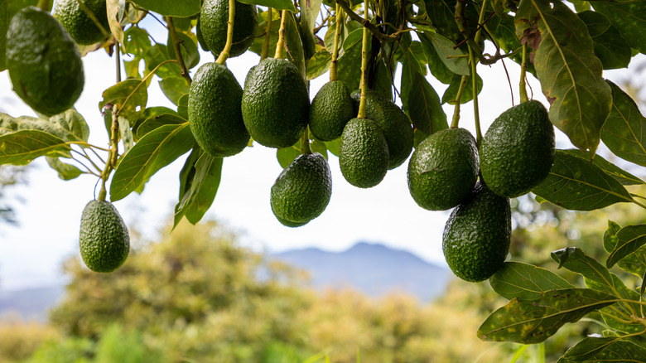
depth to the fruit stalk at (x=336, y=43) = 27 in
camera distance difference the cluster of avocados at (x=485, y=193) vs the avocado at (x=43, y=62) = 7 in
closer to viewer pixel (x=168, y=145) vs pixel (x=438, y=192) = Pixel (x=438, y=192)
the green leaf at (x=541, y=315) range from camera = 28 in
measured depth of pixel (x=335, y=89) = 27 in
